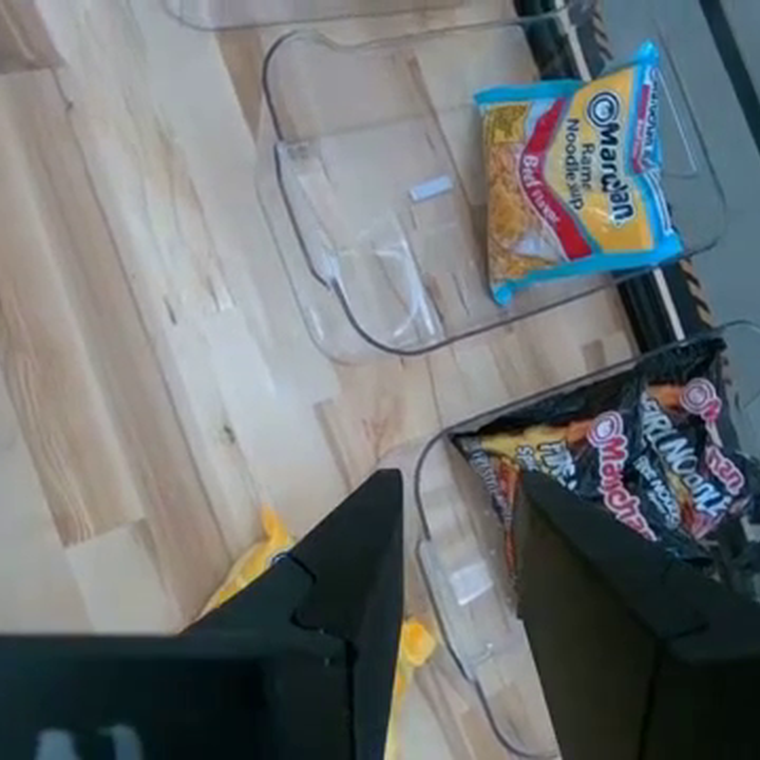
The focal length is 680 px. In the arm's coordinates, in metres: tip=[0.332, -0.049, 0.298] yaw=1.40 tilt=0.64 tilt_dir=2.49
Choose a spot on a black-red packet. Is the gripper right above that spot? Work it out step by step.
Black-red packet: pixel (640, 476)
Going straight down, the gripper lands at: (255, 512)
Gap right in the picture ≈ 0.217 m
Gap up in the picture ≈ 0.021 m
Picture right, in the arm's axes = (cos(yaw), sin(yaw)) = (cos(1.40), sin(1.40)) = (0.170, 0.985)
Picture up, in the arm's axes = (-sin(yaw), cos(yaw)) = (-0.985, 0.170)
Move = gap right × picture right + gap up × picture up = 0.217 × (0.170, 0.985) + 0.021 × (-0.985, 0.170) = (0.016, 0.217) m
Goal = tip + move = (0.332, -0.049) + (0.016, 0.217) = (0.348, 0.168) m
Distance to move = √(0.016² + 0.217²) = 0.218 m
Lined up (within 0.02 m)? 0.218 ≥ 0.02, so no
